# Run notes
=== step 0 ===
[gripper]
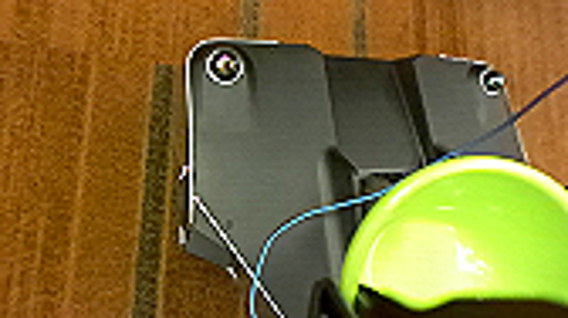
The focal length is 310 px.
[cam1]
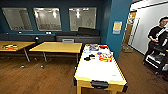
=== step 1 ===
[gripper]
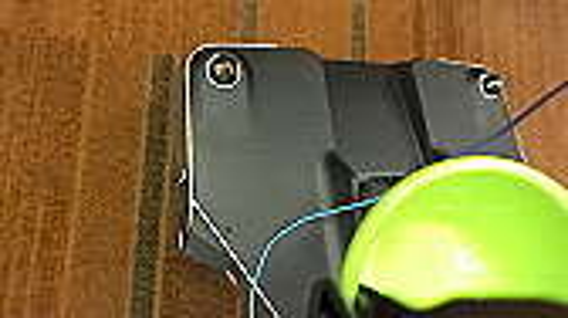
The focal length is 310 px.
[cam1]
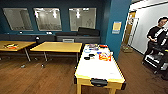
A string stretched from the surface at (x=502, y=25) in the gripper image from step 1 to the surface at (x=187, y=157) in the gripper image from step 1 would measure 1.248 m.
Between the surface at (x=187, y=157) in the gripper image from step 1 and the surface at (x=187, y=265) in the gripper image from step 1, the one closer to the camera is the surface at (x=187, y=157) in the gripper image from step 1.
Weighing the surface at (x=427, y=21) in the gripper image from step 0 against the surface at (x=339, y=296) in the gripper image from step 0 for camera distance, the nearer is the surface at (x=339, y=296) in the gripper image from step 0.
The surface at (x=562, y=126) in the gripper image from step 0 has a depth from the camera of 1.136 m.
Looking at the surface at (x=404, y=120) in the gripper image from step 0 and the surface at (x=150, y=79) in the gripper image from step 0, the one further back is the surface at (x=150, y=79) in the gripper image from step 0.
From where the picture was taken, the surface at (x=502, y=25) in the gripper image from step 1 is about 1.110 m away.
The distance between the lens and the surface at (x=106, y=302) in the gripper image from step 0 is 0.628 m.
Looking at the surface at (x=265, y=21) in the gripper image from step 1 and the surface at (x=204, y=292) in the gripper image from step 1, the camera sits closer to the surface at (x=204, y=292) in the gripper image from step 1.
